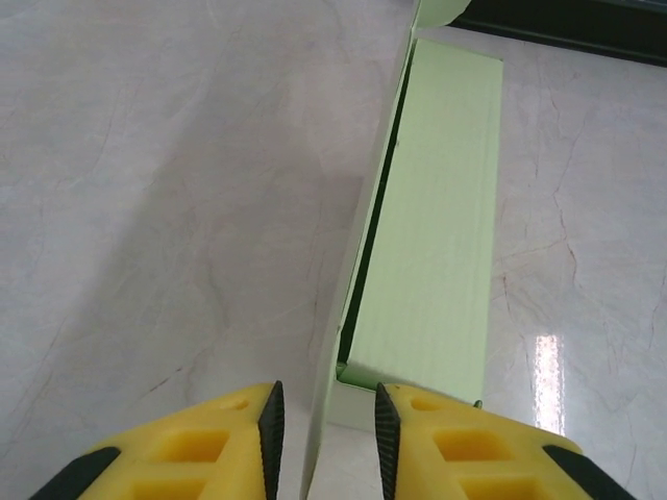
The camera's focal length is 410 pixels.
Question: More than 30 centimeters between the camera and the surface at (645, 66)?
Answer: Yes

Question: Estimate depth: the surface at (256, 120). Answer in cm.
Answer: 28.7 centimeters

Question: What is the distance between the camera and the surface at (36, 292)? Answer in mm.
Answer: 214 millimeters

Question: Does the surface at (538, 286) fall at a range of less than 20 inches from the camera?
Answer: Yes

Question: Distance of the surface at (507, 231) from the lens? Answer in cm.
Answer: 26.3 centimeters

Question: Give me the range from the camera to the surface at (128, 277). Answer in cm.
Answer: 22.3 centimeters

